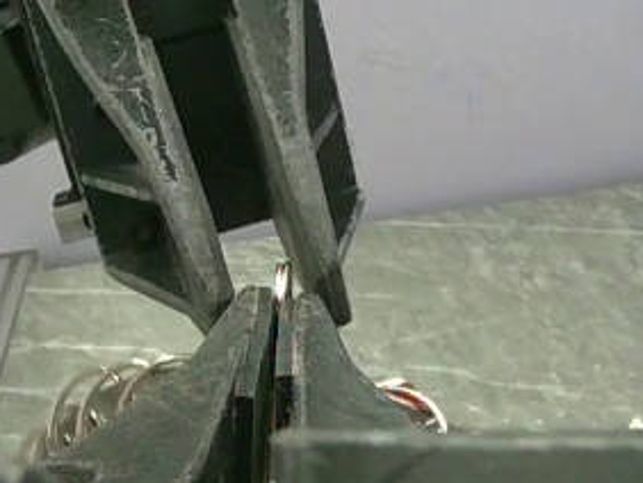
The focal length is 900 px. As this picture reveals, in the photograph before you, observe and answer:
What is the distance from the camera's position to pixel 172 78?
0.698ft

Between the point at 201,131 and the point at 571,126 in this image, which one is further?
the point at 571,126

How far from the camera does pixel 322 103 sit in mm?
220

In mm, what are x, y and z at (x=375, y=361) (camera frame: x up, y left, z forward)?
(-88, -40, 669)

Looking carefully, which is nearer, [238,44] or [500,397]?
[238,44]

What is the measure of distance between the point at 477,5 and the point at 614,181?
245 millimetres

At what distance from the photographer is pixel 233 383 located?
0.328 ft

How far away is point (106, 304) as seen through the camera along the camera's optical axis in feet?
2.528

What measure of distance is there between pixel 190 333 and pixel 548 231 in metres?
0.334

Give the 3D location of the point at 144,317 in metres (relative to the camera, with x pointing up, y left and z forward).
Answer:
(-0.063, 0.146, 0.747)

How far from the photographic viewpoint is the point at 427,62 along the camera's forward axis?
0.817m

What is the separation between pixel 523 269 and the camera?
75.8 cm

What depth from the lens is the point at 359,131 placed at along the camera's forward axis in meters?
0.840

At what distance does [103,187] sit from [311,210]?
0.068 metres

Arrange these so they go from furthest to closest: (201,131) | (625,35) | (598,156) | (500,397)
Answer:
(598,156) > (625,35) > (500,397) > (201,131)

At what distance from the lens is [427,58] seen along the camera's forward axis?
815 millimetres

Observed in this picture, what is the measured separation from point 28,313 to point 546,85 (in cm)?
51.5

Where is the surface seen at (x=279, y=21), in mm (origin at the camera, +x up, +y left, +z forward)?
(47, 9, 188)

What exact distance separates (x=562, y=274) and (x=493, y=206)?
0.135m

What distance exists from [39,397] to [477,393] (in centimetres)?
31.8

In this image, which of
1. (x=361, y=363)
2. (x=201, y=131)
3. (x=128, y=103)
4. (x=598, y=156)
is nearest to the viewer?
(x=128, y=103)

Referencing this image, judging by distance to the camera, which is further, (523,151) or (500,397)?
(523,151)

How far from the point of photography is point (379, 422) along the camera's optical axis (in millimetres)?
88
